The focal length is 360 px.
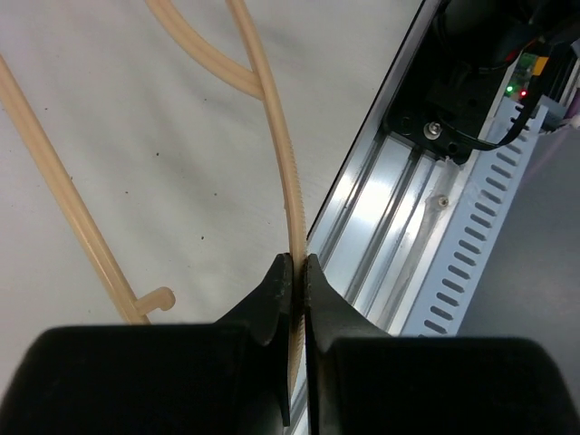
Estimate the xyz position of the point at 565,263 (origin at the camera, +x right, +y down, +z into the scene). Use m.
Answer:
(0.212, 0.035, 0.274)

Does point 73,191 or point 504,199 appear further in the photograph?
point 504,199

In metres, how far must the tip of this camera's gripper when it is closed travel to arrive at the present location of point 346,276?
0.112

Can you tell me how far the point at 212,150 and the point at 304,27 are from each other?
0.118 meters

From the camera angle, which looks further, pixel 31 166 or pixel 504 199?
pixel 504 199

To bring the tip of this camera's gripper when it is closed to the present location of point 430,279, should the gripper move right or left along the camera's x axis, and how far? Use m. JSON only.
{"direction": "right", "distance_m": 0.098}

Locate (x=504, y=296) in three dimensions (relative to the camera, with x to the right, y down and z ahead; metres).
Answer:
(0.158, 0.059, 0.265)

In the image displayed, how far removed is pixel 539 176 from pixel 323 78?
187 mm

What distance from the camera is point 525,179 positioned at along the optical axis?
0.901 ft

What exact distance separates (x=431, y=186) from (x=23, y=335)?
296mm

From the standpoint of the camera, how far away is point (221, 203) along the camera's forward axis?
0.809ft

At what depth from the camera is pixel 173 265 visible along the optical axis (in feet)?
0.783

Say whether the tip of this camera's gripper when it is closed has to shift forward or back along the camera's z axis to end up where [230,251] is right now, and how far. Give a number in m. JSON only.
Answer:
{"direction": "forward", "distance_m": 0.095}

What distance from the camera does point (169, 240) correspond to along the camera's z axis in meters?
0.240

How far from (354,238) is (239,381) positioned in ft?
0.730

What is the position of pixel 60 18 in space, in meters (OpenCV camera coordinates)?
(-0.164, -0.139, 0.244)

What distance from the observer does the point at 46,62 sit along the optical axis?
0.241 meters

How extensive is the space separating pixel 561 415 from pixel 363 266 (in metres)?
0.228

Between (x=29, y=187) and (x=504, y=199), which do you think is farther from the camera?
(x=504, y=199)

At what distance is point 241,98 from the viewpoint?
255 mm

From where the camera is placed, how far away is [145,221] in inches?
9.42

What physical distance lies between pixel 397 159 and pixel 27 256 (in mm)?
263

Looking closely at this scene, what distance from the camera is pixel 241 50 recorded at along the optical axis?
258 mm

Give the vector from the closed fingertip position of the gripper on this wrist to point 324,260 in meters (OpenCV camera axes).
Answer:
(0.021, 0.011, 0.103)

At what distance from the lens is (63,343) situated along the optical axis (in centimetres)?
3.4
